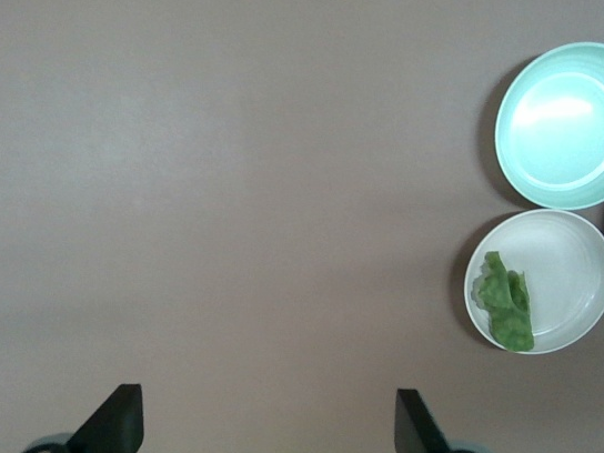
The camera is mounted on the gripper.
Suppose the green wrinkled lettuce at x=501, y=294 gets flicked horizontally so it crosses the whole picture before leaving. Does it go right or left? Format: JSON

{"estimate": "left"}

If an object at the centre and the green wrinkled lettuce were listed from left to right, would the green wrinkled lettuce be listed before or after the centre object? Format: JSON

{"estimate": "after"}

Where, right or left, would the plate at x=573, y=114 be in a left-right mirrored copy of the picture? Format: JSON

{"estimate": "left"}

